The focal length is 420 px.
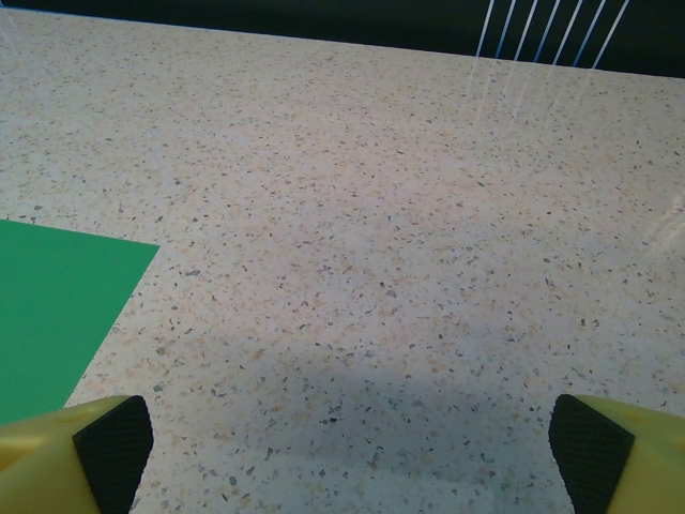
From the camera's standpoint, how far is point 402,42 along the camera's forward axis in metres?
0.414

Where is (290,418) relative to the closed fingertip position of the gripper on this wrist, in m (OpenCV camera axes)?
(-0.023, 0.029, 0.077)

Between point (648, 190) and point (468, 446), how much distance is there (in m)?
0.221

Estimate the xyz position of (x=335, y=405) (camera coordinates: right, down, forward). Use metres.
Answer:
(-0.004, 0.060, 0.174)

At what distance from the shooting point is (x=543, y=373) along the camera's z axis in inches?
7.39

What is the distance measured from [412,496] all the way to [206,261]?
14.6 centimetres

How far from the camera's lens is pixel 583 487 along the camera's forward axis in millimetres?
81

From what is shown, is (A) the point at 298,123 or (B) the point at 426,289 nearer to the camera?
(B) the point at 426,289

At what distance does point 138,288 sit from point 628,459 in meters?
0.204

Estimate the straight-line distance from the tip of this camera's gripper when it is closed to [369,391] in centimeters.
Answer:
8.9

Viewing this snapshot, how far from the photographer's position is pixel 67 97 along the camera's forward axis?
31.5 centimetres

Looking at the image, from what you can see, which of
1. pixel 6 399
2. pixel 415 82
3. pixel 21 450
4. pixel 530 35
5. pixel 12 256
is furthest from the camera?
pixel 530 35

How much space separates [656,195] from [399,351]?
0.694ft

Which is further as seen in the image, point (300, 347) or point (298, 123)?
point (298, 123)

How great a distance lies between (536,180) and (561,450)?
223mm

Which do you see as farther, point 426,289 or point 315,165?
point 315,165

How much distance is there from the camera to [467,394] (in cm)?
18.0

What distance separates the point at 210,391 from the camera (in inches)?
6.92

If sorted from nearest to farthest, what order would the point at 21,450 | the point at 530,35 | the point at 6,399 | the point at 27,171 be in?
the point at 21,450 < the point at 6,399 < the point at 27,171 < the point at 530,35

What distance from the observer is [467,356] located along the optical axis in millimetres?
191

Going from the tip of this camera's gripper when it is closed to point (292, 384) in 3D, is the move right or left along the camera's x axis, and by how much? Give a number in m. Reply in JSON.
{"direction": "left", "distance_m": 0.023}

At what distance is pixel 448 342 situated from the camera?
0.196m

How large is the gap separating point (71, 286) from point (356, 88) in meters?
0.250

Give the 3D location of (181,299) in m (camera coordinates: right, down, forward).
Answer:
(-0.080, 0.019, 0.204)

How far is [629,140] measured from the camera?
1.013 ft

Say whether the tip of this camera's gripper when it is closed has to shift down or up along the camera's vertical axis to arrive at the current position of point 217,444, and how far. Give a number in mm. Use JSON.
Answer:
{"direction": "down", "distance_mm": 37}

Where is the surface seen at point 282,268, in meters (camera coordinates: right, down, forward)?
(-0.032, 0.004, 0.219)
